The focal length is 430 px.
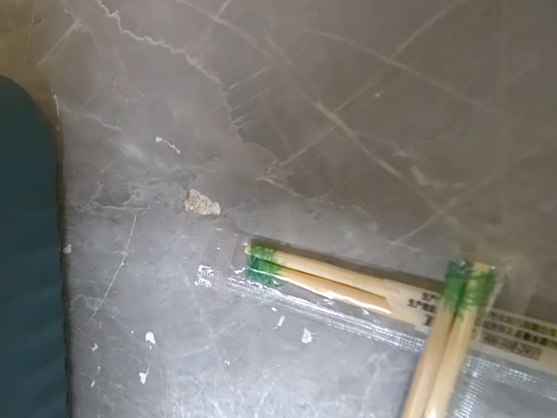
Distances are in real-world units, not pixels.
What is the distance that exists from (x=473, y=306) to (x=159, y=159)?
111 millimetres

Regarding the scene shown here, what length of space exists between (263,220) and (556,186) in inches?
3.10

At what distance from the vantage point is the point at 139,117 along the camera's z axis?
16.6 centimetres

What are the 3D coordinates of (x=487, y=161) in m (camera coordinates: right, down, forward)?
(0.055, -0.012, 0.142)

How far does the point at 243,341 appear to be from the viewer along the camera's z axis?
16.2 centimetres

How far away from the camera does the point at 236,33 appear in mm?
155

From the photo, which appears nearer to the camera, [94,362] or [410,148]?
[410,148]

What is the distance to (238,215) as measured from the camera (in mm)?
159

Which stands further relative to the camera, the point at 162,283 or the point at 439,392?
the point at 162,283

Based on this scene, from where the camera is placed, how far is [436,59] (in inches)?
5.64

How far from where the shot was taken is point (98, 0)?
16.7 centimetres

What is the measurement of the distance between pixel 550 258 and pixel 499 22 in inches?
2.41

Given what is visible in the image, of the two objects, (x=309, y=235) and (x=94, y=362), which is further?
(x=94, y=362)

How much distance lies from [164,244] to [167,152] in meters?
0.035

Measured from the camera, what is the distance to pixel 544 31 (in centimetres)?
13.8

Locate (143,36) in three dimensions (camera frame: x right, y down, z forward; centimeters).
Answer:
(-5.3, -6.4, 16.3)

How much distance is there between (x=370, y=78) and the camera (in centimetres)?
14.7

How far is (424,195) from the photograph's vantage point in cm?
14.6

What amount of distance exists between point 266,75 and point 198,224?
0.056m

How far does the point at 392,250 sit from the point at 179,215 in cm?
7.4

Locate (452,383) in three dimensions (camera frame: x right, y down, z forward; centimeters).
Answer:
(4.8, 4.8, 14.4)
